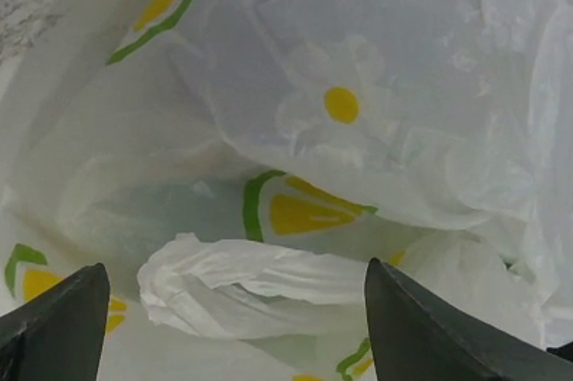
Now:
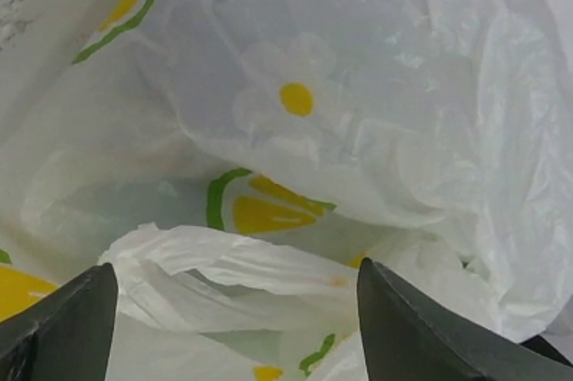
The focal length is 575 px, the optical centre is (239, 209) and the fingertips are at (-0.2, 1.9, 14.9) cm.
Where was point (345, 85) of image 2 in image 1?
[393, 91]
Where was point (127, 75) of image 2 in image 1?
[164, 78]
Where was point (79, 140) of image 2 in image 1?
[114, 145]
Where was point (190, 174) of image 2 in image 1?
[227, 175]
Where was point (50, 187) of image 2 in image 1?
[85, 190]
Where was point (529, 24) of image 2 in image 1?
out of view
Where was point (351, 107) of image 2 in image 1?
[399, 114]
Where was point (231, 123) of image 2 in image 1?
[273, 130]
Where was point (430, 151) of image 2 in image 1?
[480, 157]
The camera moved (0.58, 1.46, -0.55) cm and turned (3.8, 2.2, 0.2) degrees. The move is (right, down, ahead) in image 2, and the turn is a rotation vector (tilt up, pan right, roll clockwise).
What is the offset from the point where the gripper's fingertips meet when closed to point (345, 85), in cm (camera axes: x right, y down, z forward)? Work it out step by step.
In image 1: (393, 91)
Lens distortion: small
With the camera's turn undone = (393, 91) rotated by (-3.8, -2.2, -0.2) degrees = (368, 131)
Shift in y = 131 − 85 = 46 px
Pixels from centre = 131 − 209 = -78 px
Depth = (focal length × move down − pixels from centre × move ahead) / shift = (575 × 1.46 − (-78) × (-0.55)) / 46 = (839.5 − 42.9) / 46 = 796.6 / 46 = 17.3 cm
Right of the camera = (x − centre x) × depth / focal length = (345 − 239) × 17.3 / 575 = 3.2 cm
Down from the camera = (y − centre y) × depth / focal length = (85 − 209) × 17.3 / 575 = -3.7 cm
Offset = (right, down, depth) − fingertips = (3.2, -3.7, 17.3) − (-0.2, 1.9, 14.9) = (3.4, -5.6, 2.4) cm
If I closed now, would that point be between the fingertips? no
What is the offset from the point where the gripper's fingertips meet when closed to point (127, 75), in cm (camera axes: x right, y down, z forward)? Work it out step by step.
In image 1: (164, 78)
Lens distortion: small
With the camera's turn undone = (164, 78) rotated by (-3.8, -2.2, -0.2) degrees = (142, 117)
Shift in y = 117 − 75 = 42 px
Pixels from centre = 117 − 209 = -92 px
Depth = (focal length × move down − pixels from centre × move ahead) / shift = (575 × 1.46 − (-92) × (-0.55)) / 42 = (839.5 − 50.6) / 42 = 788.9 / 42 = 18.8 cm
Right of the camera = (x − centre x) × depth / focal length = (127 − 239) × 18.8 / 575 = -3.7 cm
Down from the camera = (y − centre y) × depth / focal length = (75 − 209) × 18.8 / 575 = -4.4 cm
Offset = (right, down, depth) − fingertips = (-3.7, -4.4, 18.8) − (-0.2, 1.9, 14.9) = (-3.5, -6.3, 3.9) cm
If I closed now, would that point be between the fingertips? no
